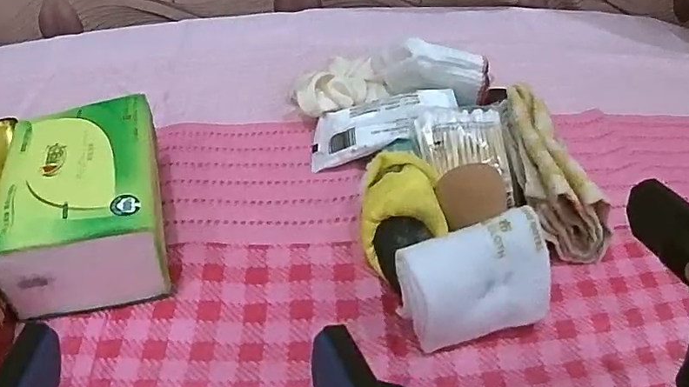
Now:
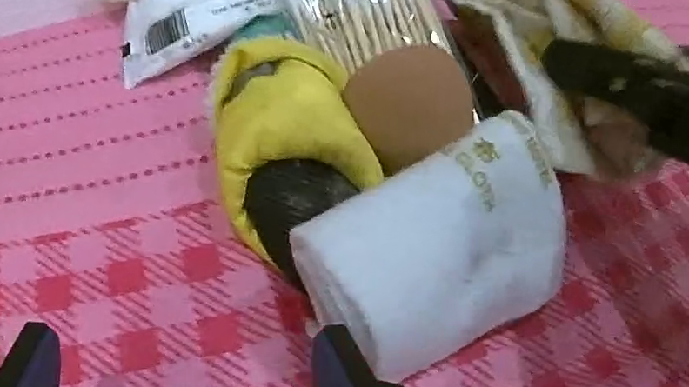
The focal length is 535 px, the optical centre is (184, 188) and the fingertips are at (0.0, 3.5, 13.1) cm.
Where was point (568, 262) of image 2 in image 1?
[560, 304]
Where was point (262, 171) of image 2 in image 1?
[385, 222]
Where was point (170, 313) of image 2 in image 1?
[322, 294]
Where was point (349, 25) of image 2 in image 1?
[448, 149]
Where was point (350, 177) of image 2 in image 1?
[430, 230]
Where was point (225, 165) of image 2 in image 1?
[366, 217]
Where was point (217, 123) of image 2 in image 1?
[365, 197]
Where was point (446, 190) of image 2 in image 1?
[478, 242]
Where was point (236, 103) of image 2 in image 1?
[376, 186]
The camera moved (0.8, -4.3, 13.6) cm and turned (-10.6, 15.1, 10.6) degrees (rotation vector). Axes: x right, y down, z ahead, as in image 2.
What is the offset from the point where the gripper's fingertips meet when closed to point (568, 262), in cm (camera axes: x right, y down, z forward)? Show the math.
Match in image 1: (560, 304)
Lens distortion: too large to triangulate
Estimated depth ~ 15.7 cm
Right of the camera ~ 14.0 cm
Down from the camera ~ 2.7 cm
Offset = (right, down, depth) - fingertips = (14.0, 2.7, 15.7) - (0.0, 3.5, 13.1) = (14.0, -0.8, 2.6) cm
Between the fingers? no
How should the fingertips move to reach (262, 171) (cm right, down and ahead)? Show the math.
Match in image 1: (385, 222)
Lens distortion: small
Without the rotation = (385, 222) rotated by (10.6, -15.1, -10.6) degrees = (231, 100)
Shift in y = 100 - 171 = -71 px
Pixels from centre = 100 - 188 = -88 px
Depth = (focal length * move down - pixels from centre * move ahead) / shift = (535 * (-4.3) - (-88) * 13.6) / (-71) = (-2300.5 - (-1196.8)) / (-71) = -1103.7 / (-71) = 15.5 cm
Right of the camera = (x - centre x) * depth / focal length = (262 - 184) * 15.5 / 535 = 2.3 cm
Down from the camera = (y - centre y) * depth / focal length = (171 - 188) * 15.5 / 535 = -0.5 cm
Offset = (right, down, depth) - fingertips = (2.3, -0.5, 15.5) - (0.0, 3.5, 13.1) = (2.3, -4.0, 2.4) cm
Between the fingers? no
